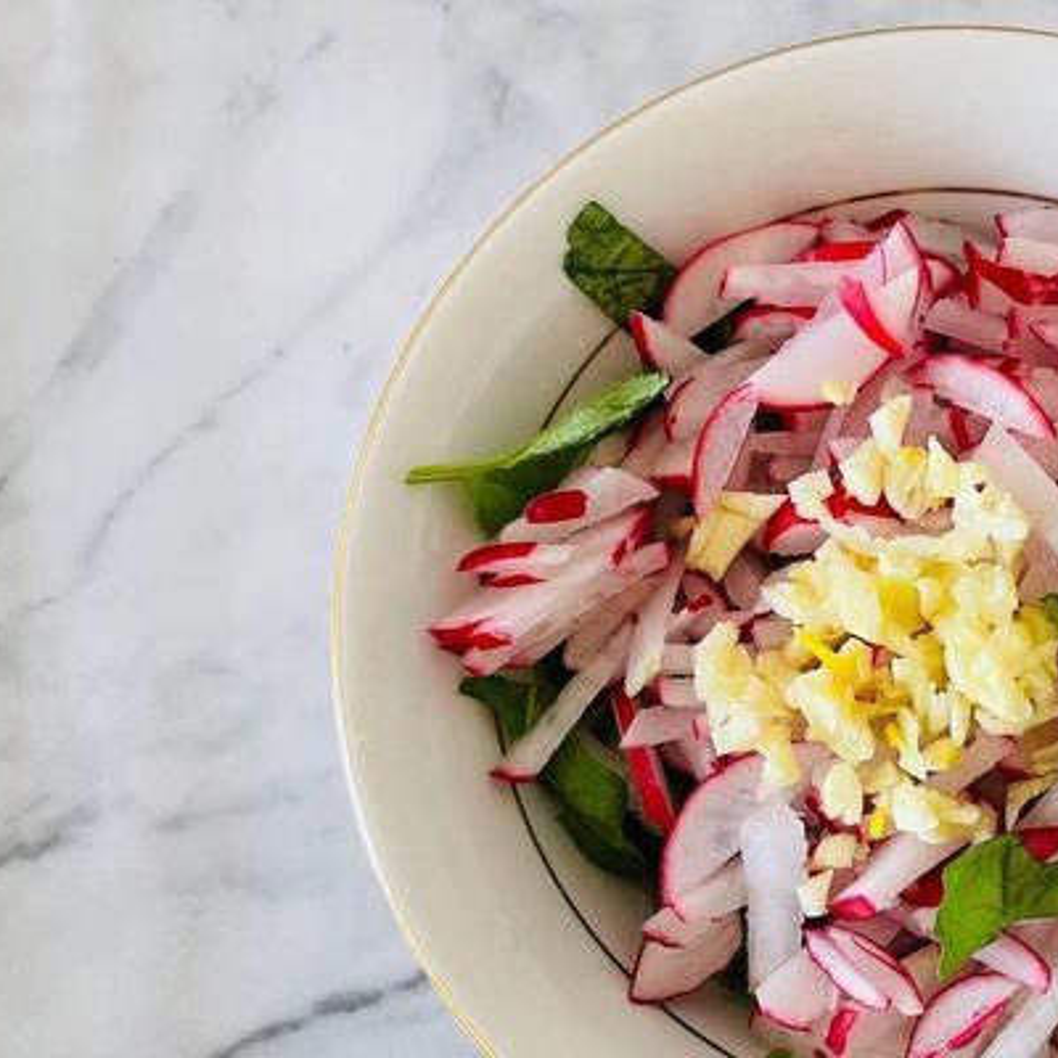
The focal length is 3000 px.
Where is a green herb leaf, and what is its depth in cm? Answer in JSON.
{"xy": [543, 450], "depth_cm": 46.6}
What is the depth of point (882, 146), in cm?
48.1
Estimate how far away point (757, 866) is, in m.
0.461
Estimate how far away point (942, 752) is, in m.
0.447
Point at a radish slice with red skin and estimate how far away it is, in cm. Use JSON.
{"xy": [771, 887], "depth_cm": 46.2}
